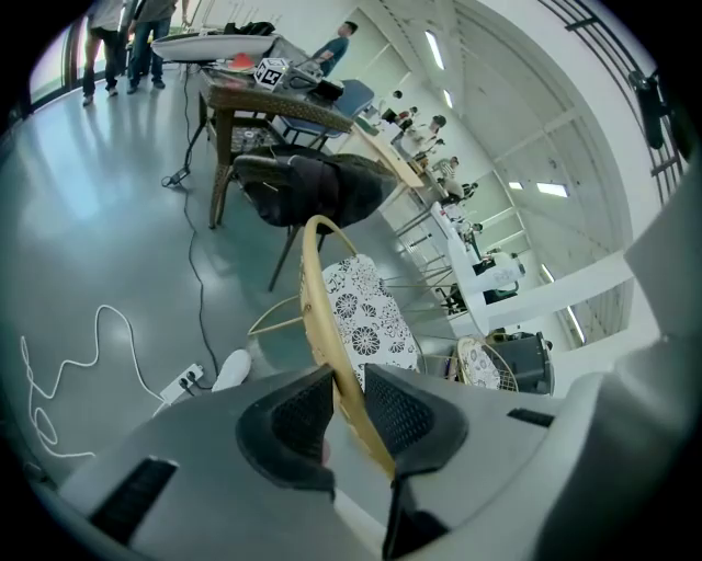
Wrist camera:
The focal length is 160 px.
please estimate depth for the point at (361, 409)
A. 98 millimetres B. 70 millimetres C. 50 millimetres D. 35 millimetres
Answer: A
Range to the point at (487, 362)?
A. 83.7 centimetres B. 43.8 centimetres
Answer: A
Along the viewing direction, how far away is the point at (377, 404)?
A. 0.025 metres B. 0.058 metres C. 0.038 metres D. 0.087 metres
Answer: D
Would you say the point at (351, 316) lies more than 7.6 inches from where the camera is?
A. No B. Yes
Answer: B
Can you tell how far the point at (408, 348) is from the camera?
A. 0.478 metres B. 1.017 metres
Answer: A
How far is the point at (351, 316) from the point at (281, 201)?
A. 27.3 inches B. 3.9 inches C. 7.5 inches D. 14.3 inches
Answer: D
